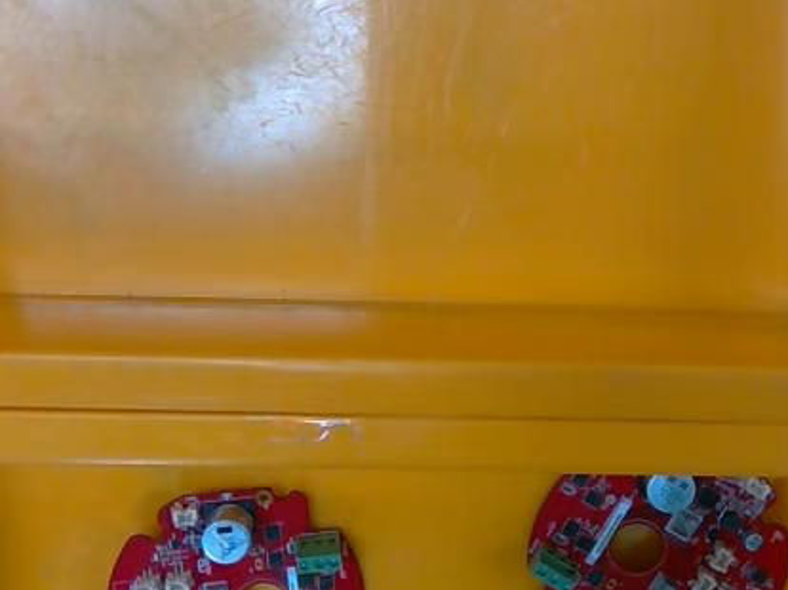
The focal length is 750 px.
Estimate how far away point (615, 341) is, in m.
0.212
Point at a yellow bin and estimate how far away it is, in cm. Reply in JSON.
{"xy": [366, 200], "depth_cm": 24.1}
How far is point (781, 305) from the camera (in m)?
0.251
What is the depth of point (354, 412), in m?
0.194
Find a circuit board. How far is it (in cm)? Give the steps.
Pixel: (709, 568)
Opposite edges: (537, 577), (787, 577)
Apparent span = 787 − 537 = 250 px
Real span ≈ 8.9 cm
Depth = focal length × real span / apparent span = 750 × 8.9 / 250 = 26.7 cm
